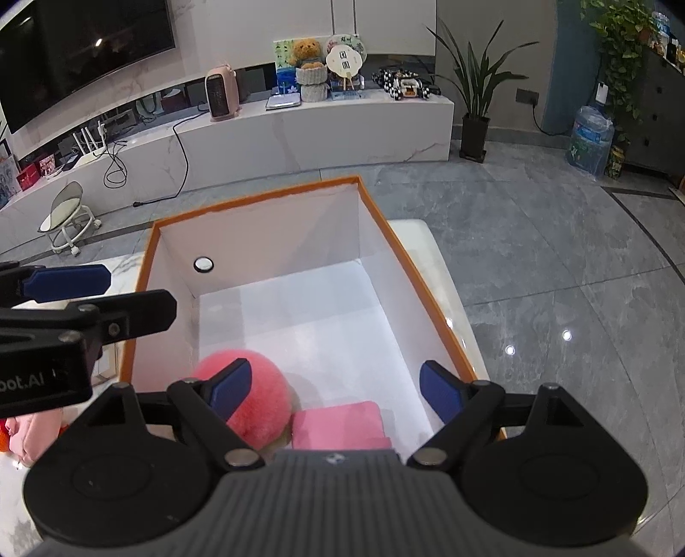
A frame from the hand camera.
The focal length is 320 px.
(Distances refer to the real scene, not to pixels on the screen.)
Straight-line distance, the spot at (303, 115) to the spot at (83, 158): 1189 mm.
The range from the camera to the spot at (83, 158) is 1185 mm.
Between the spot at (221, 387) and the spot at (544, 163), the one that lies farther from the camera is the spot at (544, 163).
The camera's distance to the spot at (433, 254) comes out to 369 mm.
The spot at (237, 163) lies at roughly 1297 mm from the camera.
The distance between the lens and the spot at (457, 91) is 1337 mm.
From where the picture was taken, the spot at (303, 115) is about 1183 mm away.
